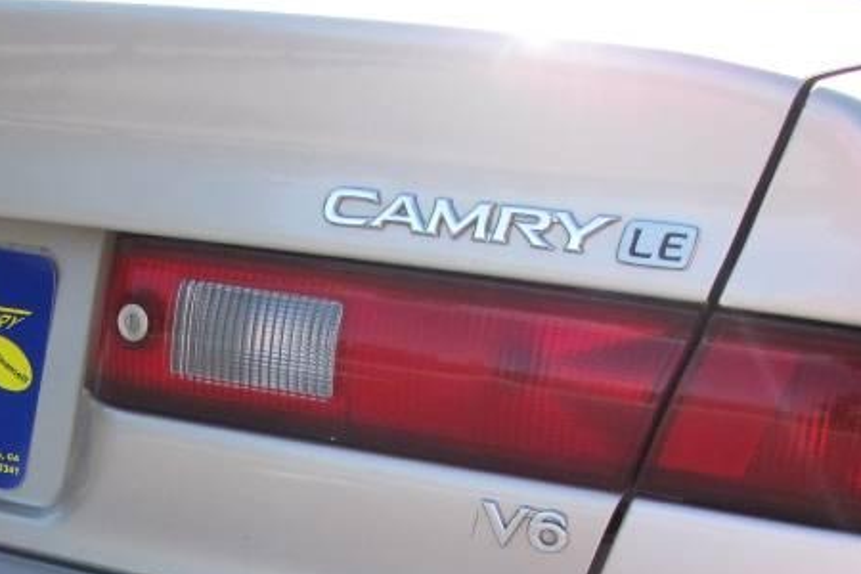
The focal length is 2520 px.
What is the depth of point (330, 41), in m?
1.81
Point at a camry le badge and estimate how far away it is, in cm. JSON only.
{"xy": [507, 226], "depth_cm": 176.4}
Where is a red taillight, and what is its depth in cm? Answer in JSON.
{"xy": [387, 356], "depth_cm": 183.0}
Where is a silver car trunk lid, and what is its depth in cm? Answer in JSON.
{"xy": [144, 157], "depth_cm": 188.4}
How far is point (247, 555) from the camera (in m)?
1.91
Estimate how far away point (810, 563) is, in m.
1.72
